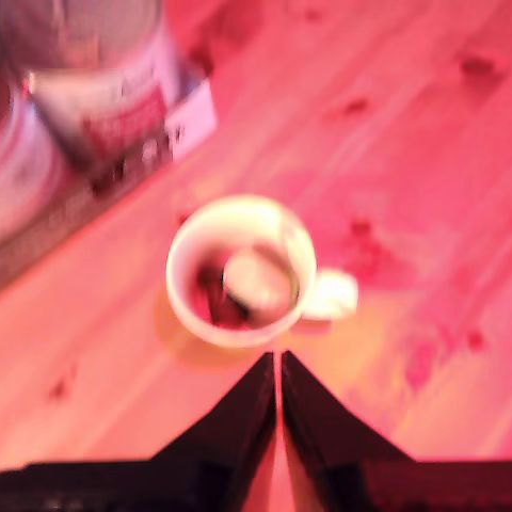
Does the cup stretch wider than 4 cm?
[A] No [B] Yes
B
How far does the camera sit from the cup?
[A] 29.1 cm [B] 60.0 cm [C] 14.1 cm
A
